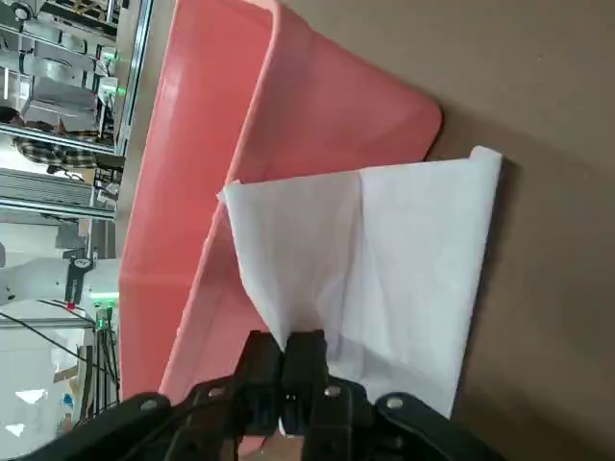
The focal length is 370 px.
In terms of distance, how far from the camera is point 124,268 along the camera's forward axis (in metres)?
0.415

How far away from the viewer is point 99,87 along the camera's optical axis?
7.949ft

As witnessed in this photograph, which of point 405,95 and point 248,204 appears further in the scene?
point 405,95

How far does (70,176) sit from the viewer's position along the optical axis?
4737 mm

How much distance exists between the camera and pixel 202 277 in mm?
168

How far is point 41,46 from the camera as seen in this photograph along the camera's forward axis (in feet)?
10.126

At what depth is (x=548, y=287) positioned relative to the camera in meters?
0.140

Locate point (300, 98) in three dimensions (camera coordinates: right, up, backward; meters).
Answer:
(-0.004, 0.052, -0.141)

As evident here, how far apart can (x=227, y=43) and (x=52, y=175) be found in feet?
17.566

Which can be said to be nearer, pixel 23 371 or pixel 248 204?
pixel 248 204

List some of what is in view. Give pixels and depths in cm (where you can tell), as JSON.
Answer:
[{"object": "pink waste liquid container", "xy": [239, 144], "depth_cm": 14.2}, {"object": "white tissue", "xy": [384, 250]}]

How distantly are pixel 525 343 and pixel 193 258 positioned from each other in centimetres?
37.6

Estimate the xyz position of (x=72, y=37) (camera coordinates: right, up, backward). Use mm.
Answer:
(-2013, 1665, -3117)

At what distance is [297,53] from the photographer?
0.430ft

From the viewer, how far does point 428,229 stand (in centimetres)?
16.8

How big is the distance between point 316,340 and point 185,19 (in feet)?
0.967

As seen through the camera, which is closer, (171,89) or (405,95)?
(405,95)

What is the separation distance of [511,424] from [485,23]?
0.178 metres
